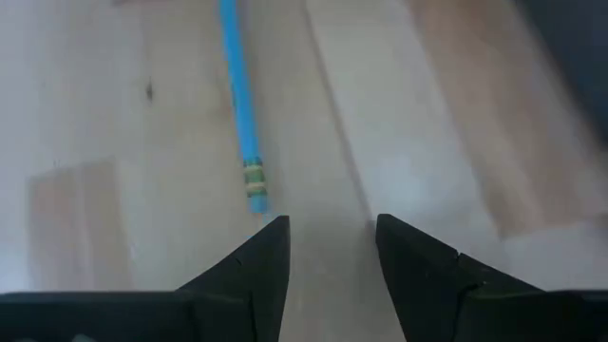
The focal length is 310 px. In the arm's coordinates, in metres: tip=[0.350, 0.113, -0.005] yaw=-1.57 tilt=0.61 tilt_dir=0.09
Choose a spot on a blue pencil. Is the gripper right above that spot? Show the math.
Blue pencil: pixel (233, 46)
Where the gripper would land: (333, 228)
Error right in the picture ≈ -0.044 m
Error up in the picture ≈ 0.080 m
Picture right, in the arm's axes = (cos(yaw), sin(yaw)) = (cos(-1.57), sin(-1.57)) = (0.001, -1.000)
Picture up, in the arm's axes = (-sin(yaw), cos(yaw)) = (1.000, 0.001)
Move = error right × picture right + error up × picture up = -0.044 × (0.001, -1.000) + 0.080 × (1.000, 0.001) = (0.080, 0.044) m
New position = tip + move = (0.350, 0.113) + (0.080, 0.044) = (0.430, 0.157) m
Length of the move = √(0.080² + 0.044²) = 0.091 m
Lined up (within 0.02 m)? 0.091 ≥ 0.02, so no
